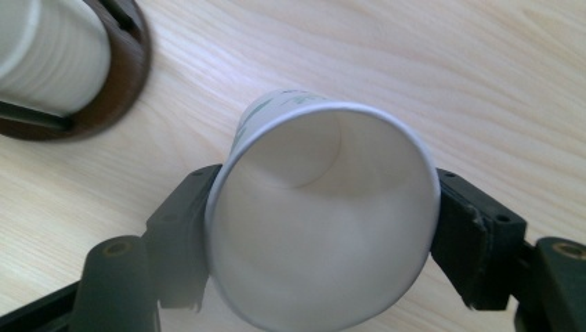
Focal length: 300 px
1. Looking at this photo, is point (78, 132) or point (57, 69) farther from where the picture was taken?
Point (78, 132)
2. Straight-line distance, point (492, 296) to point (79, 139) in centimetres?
20.5 cm
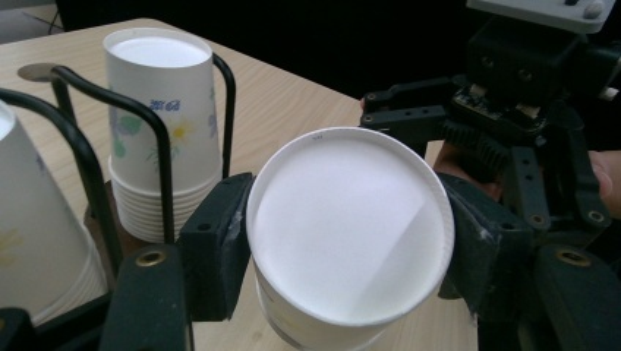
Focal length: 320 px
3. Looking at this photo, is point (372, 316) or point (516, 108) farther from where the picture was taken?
Point (516, 108)
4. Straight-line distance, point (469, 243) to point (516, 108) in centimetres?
12.2 cm
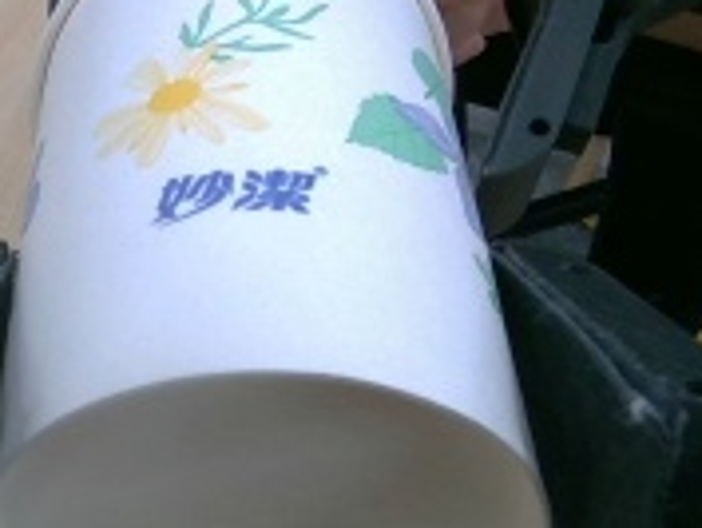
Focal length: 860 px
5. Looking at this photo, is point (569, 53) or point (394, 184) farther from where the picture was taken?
Point (569, 53)
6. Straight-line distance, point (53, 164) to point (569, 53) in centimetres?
8.8 cm
